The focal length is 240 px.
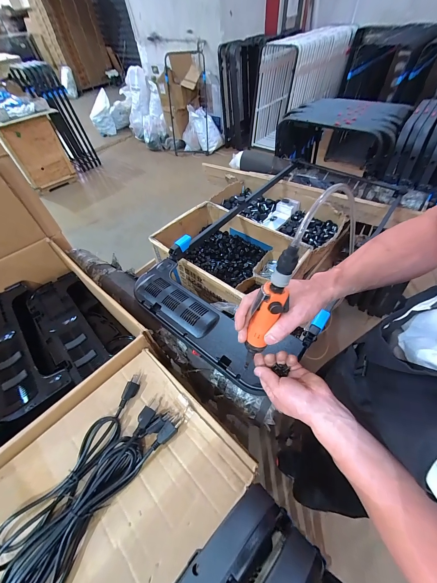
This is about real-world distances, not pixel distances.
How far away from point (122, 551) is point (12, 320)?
0.651 metres

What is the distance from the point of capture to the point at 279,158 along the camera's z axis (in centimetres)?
125.0

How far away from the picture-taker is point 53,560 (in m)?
0.347

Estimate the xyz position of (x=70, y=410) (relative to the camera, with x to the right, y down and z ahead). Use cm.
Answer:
(-29.6, 23.8, 47.2)

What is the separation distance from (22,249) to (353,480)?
1.026 metres

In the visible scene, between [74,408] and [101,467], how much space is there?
13.4 cm

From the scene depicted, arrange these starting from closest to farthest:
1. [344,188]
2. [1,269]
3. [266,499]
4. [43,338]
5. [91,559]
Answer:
1. [266,499]
2. [91,559]
3. [43,338]
4. [1,269]
5. [344,188]

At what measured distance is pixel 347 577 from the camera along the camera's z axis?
0.905 metres

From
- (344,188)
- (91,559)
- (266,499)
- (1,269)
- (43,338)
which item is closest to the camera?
(266,499)

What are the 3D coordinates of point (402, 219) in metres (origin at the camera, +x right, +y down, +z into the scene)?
(0.735, -0.289, 0.945)

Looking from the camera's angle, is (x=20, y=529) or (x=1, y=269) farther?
(x=1, y=269)

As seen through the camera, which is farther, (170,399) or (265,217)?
(265,217)

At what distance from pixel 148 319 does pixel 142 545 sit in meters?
0.450

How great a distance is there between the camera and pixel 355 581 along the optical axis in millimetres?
893

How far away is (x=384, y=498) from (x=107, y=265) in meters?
0.864

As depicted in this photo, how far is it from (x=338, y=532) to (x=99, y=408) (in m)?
1.197

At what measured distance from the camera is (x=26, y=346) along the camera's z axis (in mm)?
632

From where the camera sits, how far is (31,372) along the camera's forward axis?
0.586 meters

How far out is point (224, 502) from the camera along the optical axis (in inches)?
14.85

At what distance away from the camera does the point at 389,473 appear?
0.305 m

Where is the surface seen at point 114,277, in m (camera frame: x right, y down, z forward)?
(-0.338, -0.046, 0.769)

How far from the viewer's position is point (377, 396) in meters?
0.355

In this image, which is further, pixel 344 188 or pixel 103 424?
pixel 344 188
